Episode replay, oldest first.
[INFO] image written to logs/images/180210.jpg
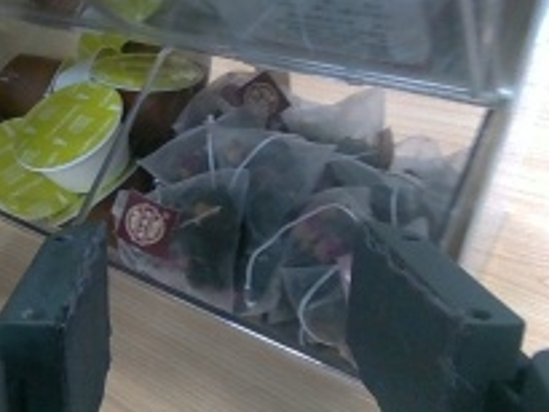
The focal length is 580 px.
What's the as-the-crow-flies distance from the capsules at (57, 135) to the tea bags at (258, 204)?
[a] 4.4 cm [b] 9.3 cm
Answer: [b]
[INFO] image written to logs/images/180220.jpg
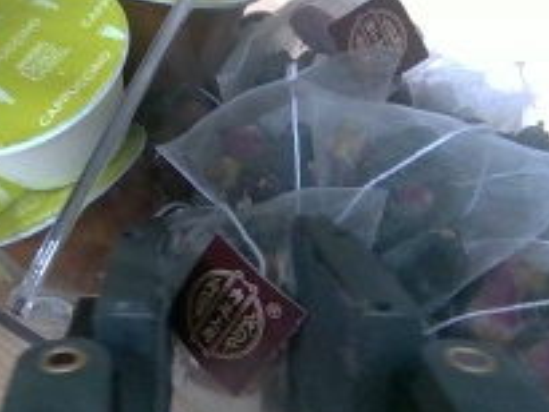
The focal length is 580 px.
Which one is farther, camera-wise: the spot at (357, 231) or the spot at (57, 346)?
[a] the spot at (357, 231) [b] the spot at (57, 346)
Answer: [a]
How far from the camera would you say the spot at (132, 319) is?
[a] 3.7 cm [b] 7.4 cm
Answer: [b]
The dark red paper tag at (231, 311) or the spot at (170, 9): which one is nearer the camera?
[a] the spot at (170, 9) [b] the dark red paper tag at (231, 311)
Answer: [b]
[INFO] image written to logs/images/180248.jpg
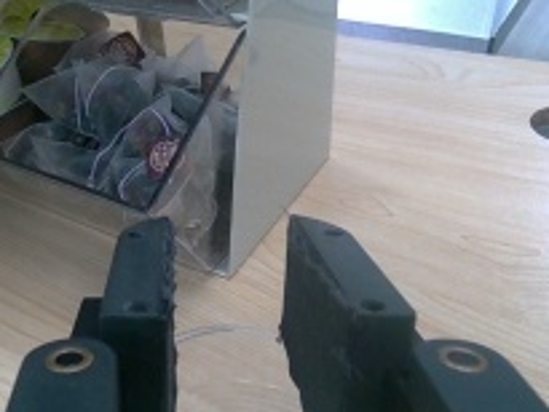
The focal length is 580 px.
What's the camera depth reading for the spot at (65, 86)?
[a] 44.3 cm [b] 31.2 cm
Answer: [b]
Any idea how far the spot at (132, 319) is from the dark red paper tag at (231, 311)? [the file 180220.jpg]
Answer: 1.7 cm
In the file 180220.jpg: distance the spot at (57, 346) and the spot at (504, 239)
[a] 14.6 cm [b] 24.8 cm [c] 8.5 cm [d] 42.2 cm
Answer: [c]
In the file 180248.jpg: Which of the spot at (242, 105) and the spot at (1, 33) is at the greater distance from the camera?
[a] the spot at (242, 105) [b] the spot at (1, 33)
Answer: [b]
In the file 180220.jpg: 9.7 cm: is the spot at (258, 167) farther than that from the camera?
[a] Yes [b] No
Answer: [a]
